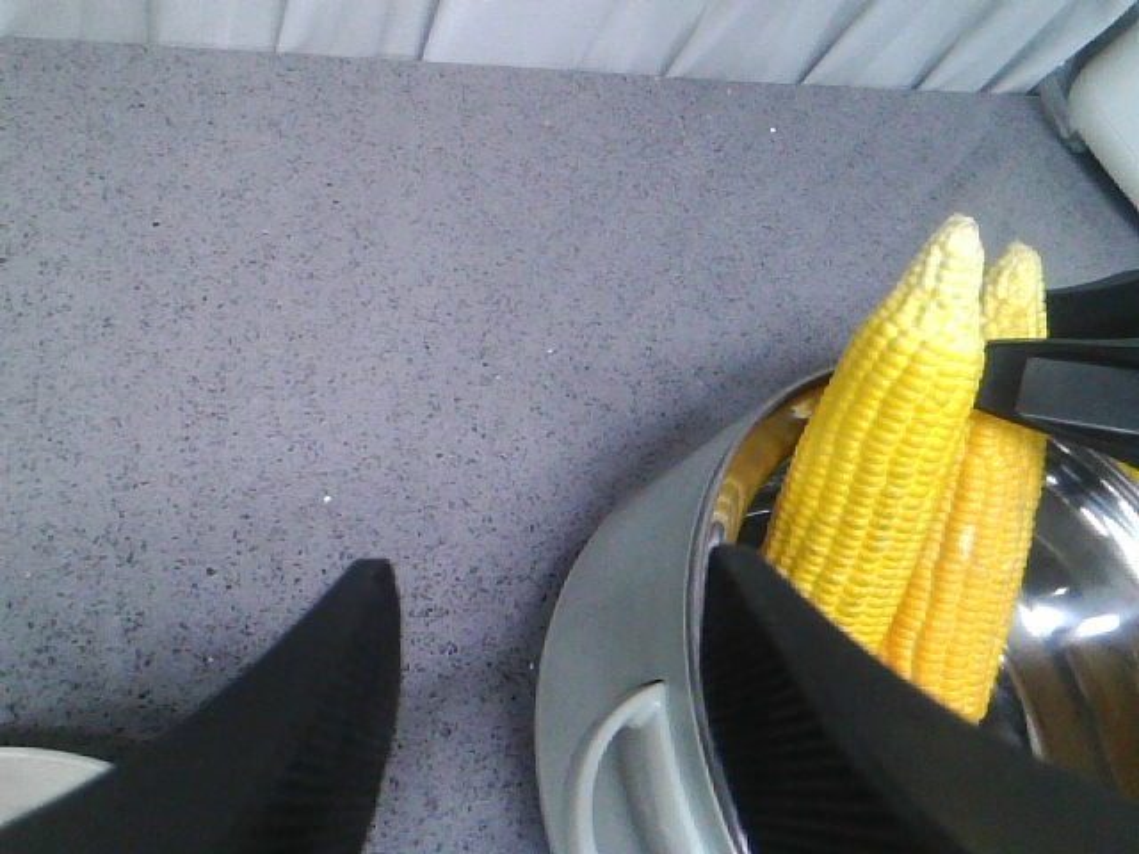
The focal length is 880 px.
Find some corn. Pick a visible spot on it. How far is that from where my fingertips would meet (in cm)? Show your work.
Where the fingertips would meet: at (552, 603), depth ≈ 12.0 cm
Corn: at (880, 449), depth ≈ 26.8 cm
Forward = object depth - fingertip depth = 26.8 - 12.0 = 14.8 cm
Right of the fingertips ≈ 10.0 cm
Down from the fingertips ≈ -1.0 cm
Distance = sqrt(forward^2 + right^2 + down^2) = sqrt(14.8^2 + 10.0^2 + (-1.0)^2) = 17.9 cm
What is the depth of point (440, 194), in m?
0.460
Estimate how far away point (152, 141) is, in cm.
40.8
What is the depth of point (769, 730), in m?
0.094
